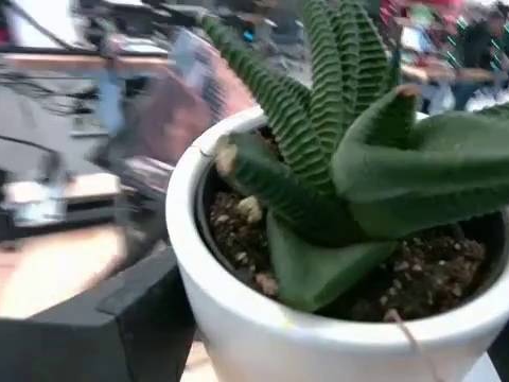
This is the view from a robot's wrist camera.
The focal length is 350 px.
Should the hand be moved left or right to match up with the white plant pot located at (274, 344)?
Going by the photo, left.

